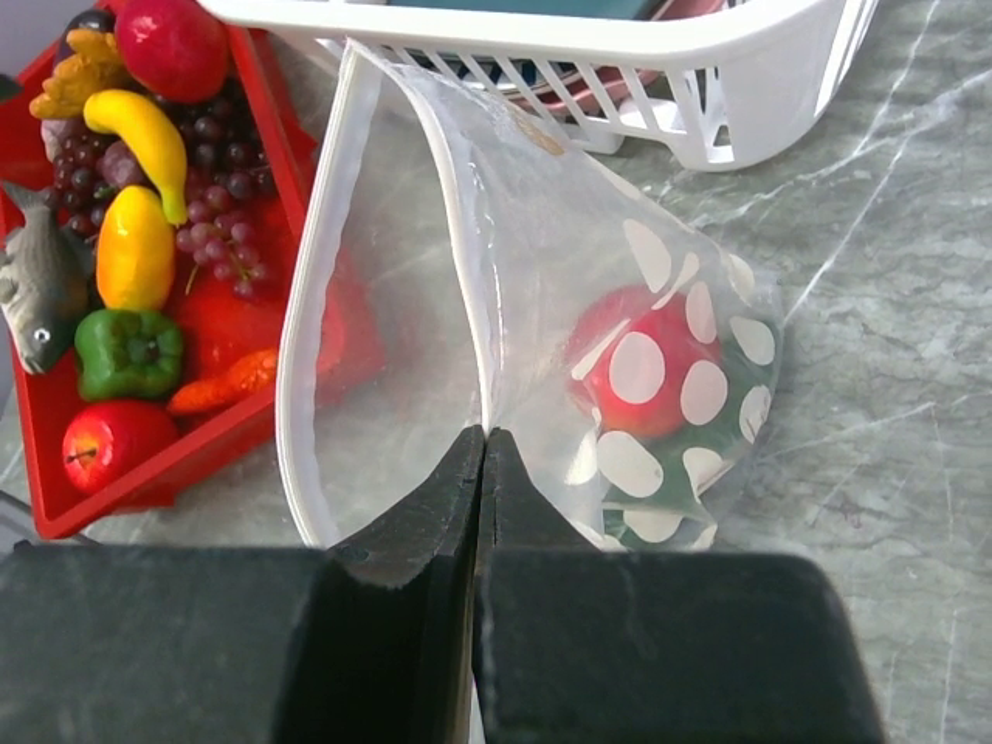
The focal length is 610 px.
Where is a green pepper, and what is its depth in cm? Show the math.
Location: (129, 349)
Edge pixels: (127, 311), (132, 397)
Span in the image = √((132 − 127)² + (397 − 311)²) = 86 px
Real span ≈ 6.8 cm
Distance from the camera = focal length × real span / span in the image = 610 × 6.8 / 86 = 48.2 cm
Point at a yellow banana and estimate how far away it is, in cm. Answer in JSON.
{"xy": [126, 115], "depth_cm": 46.3}
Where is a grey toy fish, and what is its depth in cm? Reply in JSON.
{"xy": [47, 270], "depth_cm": 48.5}
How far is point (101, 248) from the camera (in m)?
0.479
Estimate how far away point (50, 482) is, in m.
0.448
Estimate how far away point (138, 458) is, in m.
0.445
